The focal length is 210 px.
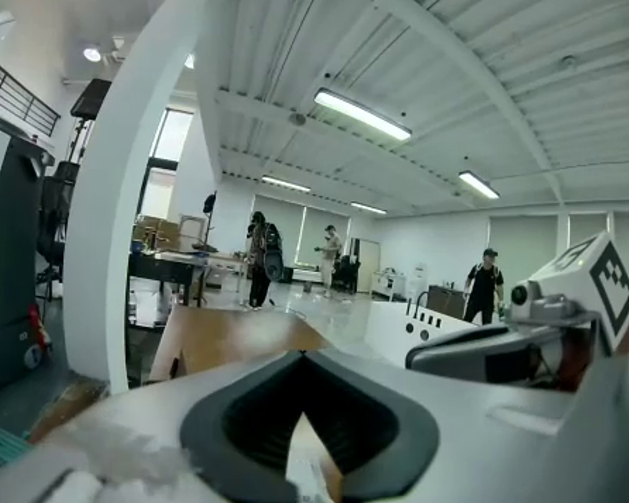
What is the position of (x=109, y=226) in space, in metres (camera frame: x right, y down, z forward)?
(-0.820, -0.096, 0.633)

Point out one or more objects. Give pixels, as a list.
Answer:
- white pack [306,481]

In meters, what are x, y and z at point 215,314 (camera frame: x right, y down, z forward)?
(-0.423, 0.278, 0.842)

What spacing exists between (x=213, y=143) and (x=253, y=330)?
364.7cm

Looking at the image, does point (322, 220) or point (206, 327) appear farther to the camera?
point (322, 220)

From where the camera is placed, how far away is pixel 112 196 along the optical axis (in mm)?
629

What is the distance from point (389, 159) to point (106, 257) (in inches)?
139.30

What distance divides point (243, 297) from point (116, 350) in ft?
10.11

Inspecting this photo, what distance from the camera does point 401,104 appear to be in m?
2.05

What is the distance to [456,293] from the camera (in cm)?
424.6

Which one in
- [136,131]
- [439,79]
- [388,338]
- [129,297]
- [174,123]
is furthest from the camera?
[174,123]

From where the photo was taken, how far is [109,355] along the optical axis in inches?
25.58

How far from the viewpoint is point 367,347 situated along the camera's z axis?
2.61m

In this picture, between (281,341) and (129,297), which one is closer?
(281,341)

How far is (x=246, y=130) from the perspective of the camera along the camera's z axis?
10.331 ft

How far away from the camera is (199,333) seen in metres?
0.64

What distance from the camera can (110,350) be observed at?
66.8cm

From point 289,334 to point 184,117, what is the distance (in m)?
7.55
